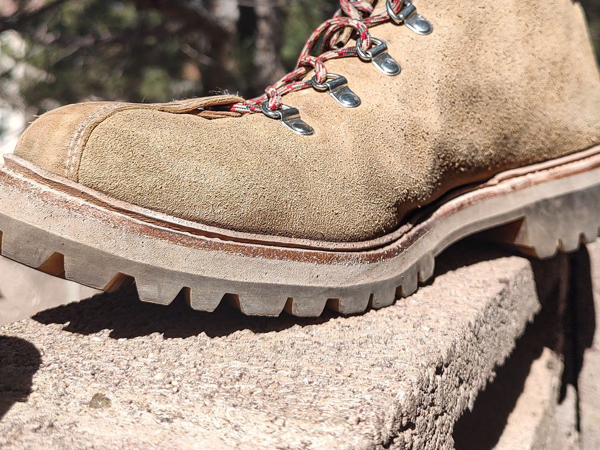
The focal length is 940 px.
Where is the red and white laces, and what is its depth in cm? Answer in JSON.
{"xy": [363, 10], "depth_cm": 46.2}
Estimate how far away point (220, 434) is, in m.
0.308
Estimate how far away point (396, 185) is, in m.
0.417
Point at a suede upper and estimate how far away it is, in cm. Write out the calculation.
Position in the image: (402, 119)
Opposite edges: (114, 197), (578, 11)
Size in the image = √((578 − 114)² + (197 − 11)²) = 500 px
Physical size ≈ 23.1 cm
Depth = focal length × physical size / size in the image = 940 × 23.1 / 500 = 43.4 cm
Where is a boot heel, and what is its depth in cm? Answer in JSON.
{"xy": [562, 221], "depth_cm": 48.6}
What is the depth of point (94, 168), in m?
0.346
